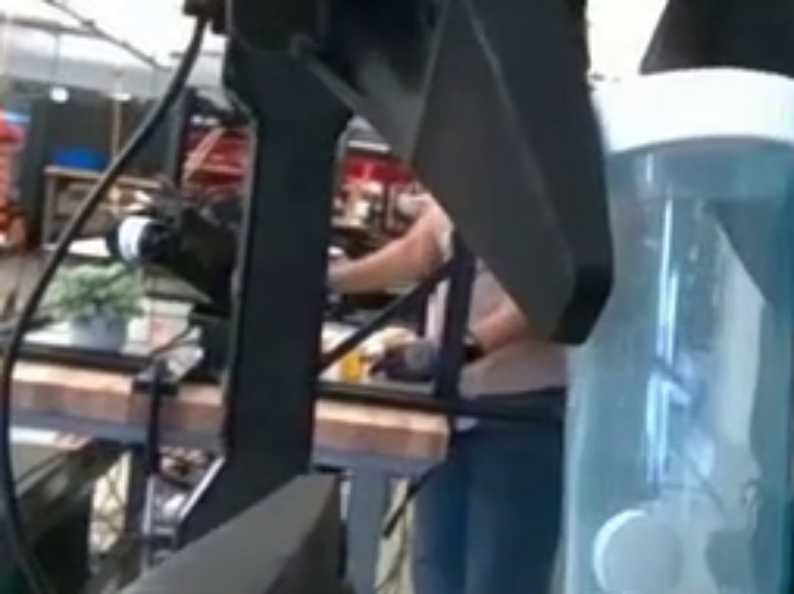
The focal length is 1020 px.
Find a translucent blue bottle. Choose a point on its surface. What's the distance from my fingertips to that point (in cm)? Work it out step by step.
Where the fingertips would meet: at (572, 529), depth ≈ 11.0 cm
Translucent blue bottle: at (683, 370), depth ≈ 10.2 cm
Ahead = object depth - fingertip depth = 10.2 - 11.0 = -0.8 cm
Right of the fingertips ≈ 1.0 cm
Down from the fingertips ≈ -1.7 cm
Total distance = √(ahead² + right² + down²) = √((-0.8)² + 1.0² + (-1.7)²) = 2.1 cm
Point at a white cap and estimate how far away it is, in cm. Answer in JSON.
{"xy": [711, 104], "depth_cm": 10.1}
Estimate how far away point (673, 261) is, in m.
0.10
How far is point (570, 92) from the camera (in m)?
0.11
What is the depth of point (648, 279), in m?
0.10
